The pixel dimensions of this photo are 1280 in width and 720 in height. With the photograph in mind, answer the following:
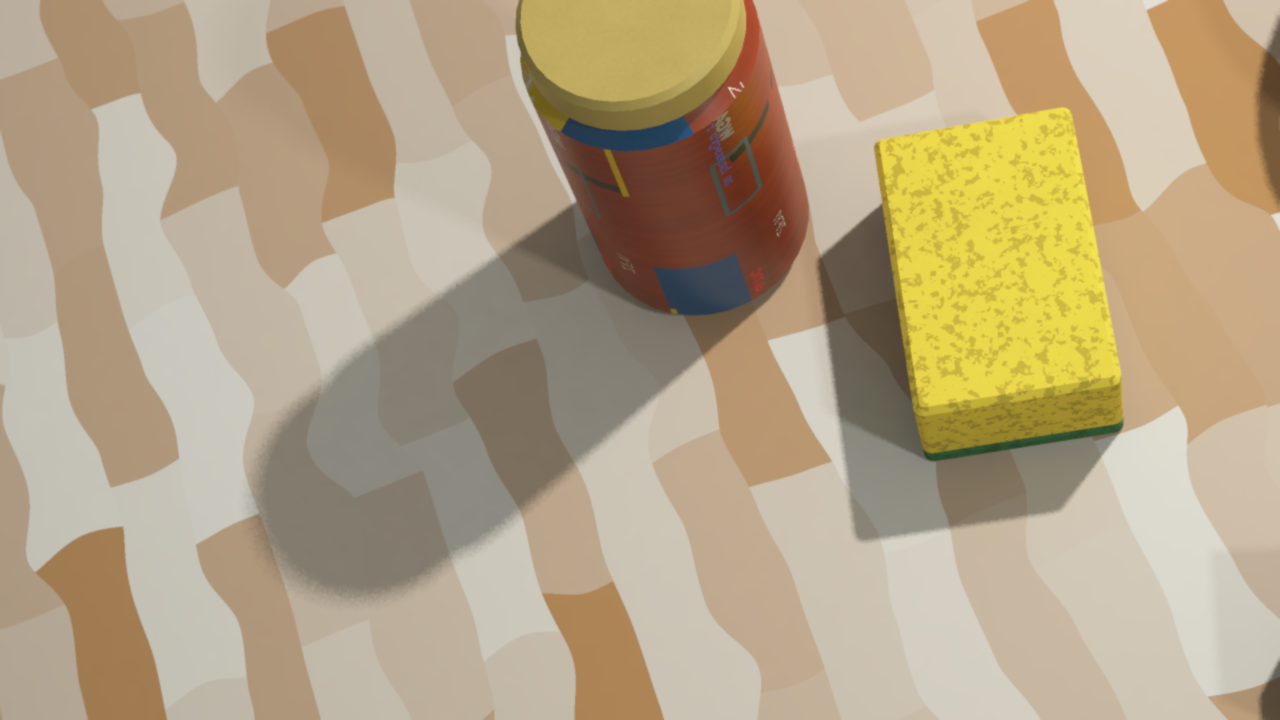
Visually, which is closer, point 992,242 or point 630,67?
point 630,67

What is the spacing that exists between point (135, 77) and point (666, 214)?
0.803ft

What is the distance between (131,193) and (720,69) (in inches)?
10.47

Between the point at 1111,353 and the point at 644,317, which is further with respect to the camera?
the point at 644,317

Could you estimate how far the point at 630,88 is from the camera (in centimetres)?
71.6

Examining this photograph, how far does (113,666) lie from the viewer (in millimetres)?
826

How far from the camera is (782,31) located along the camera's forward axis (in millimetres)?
875

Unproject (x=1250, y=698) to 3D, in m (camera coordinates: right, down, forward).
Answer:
(0.177, 0.098, 0.755)

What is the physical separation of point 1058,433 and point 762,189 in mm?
117

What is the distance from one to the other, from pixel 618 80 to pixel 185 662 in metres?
0.24

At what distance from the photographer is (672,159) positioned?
73.8cm

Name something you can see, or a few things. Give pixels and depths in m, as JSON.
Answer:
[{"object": "sponge", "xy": [999, 285], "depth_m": 0.779}]

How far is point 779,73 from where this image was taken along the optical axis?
2.849ft

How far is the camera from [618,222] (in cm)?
77.9

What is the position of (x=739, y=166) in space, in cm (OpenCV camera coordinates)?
(2.9, -5.6, 75.9)

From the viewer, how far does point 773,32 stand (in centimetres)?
87.5

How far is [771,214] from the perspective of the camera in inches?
31.37

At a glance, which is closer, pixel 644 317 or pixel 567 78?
pixel 567 78
